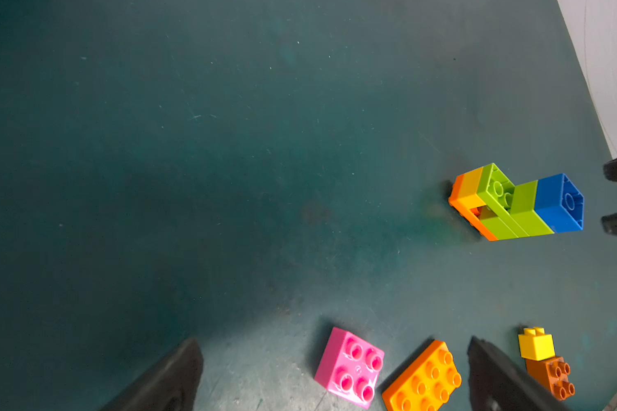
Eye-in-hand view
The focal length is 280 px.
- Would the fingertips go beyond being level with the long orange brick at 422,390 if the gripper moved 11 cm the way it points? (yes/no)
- Yes
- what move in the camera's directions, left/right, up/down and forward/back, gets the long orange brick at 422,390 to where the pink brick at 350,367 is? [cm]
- Left: 5.1 cm; up: 3.0 cm; back: 2.8 cm
